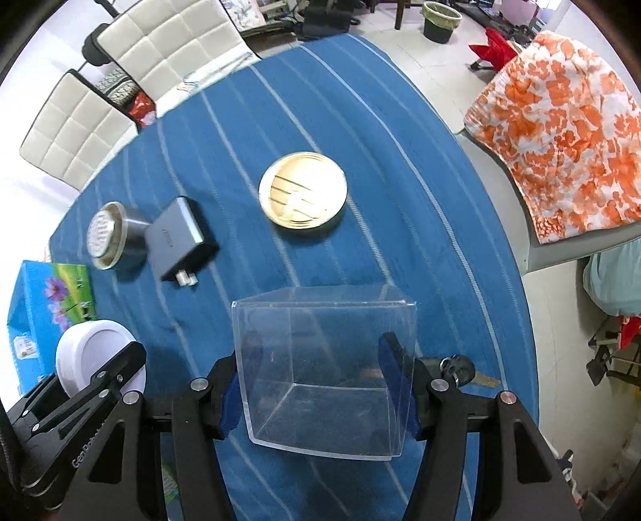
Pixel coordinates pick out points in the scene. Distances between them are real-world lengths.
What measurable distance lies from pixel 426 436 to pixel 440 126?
24.2 cm

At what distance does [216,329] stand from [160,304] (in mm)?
71

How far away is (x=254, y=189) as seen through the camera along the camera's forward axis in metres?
0.201

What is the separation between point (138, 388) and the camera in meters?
0.135

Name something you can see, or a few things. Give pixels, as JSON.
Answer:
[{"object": "clear plastic box", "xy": [324, 372]}]

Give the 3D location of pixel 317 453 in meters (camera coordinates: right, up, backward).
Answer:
(-0.001, -0.072, -0.078)

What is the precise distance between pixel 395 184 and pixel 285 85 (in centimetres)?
16.0

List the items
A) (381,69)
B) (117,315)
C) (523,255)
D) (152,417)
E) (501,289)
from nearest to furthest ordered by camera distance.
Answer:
(152,417) < (501,289) < (381,69) < (117,315) < (523,255)

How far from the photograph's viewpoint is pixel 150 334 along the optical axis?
0.208 meters

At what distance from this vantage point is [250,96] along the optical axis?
208 mm

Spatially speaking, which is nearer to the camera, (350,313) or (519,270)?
(350,313)

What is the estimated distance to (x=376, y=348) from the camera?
3.28 inches

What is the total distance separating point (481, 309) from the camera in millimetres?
173

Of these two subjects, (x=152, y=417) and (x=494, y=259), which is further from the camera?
(x=494, y=259)

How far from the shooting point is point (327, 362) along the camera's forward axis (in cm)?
8.9

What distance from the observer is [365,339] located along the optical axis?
84mm

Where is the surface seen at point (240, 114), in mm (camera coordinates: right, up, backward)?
(-81, 162, -207)

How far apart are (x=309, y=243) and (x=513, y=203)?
56.4cm
